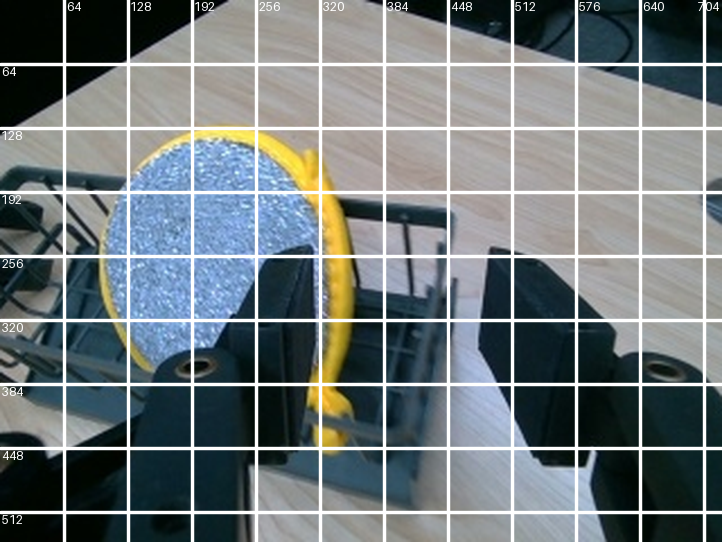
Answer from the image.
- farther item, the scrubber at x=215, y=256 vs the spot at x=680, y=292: the spot at x=680, y=292
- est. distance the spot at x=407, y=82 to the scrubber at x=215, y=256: 29.0 cm
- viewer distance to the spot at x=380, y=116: 39.6 cm
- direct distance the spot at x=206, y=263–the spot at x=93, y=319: 12.7 cm
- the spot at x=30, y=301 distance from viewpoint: 33.1 cm
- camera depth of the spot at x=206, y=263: 19.4 cm
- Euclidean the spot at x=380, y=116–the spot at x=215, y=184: 23.8 cm
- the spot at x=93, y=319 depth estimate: 27.7 cm
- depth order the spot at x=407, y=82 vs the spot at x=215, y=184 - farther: the spot at x=407, y=82
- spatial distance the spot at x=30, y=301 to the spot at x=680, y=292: 40.6 cm
